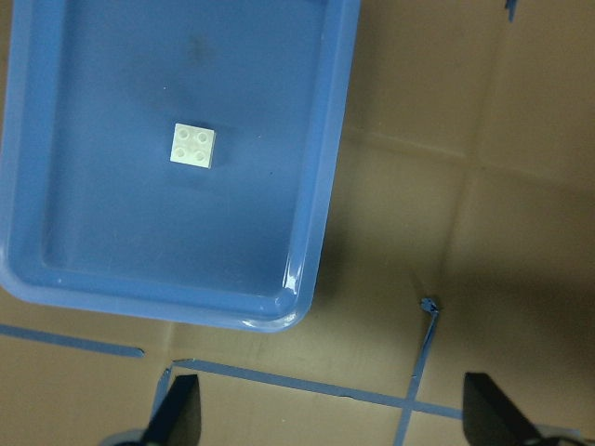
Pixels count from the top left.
1. How far is the point at (332, 54) from me, looking through this camera?
39.6 cm
2. Camera-to-point at (85, 257) range?
39.4 cm
3. What distance is there between the point at (332, 54) and the point at (218, 184)?
16.0 cm
4. Checking: how far is the point at (34, 379) from my camera right now?
40.8 cm
5. Which has the larger depth value, the point at (12, 242) or the point at (374, 242)?
The point at (374, 242)
6. What's the distance from my viewpoint to the point at (550, 424)?
46.0 cm
7. Tell me the distance from the viewpoint to the point at (218, 184).
40.1 cm
